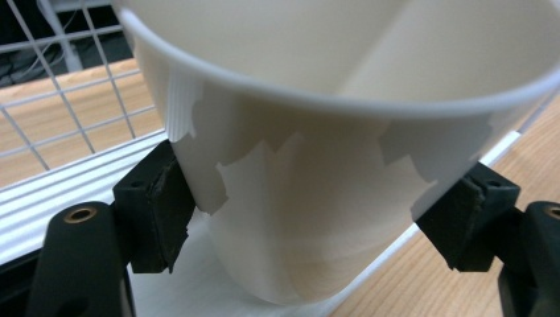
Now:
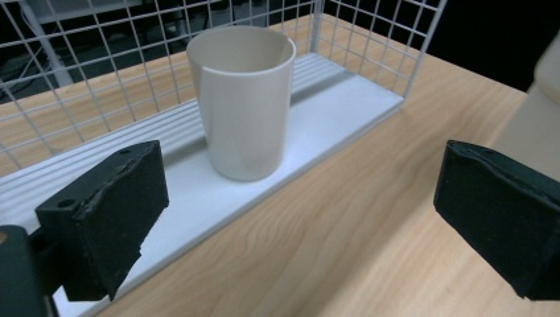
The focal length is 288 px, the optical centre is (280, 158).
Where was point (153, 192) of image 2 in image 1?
on the gripper
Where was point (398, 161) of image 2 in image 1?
hidden
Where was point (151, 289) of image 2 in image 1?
out of view
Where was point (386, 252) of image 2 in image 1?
out of view
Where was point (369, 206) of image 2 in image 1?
out of view
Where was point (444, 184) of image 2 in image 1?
on the gripper
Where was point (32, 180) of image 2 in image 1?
out of view
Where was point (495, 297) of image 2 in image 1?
out of view
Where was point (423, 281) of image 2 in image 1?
out of view
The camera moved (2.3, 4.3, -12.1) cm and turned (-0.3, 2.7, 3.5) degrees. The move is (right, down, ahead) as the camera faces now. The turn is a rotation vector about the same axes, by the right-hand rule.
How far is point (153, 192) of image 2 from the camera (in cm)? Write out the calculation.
Same point in image 1: it moves with the camera, so can't triangulate
Estimated depth: about 8.2 cm
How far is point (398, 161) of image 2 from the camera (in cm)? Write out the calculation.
Same point in image 1: hidden, so can't triangulate
Estimated depth: about 29.5 cm
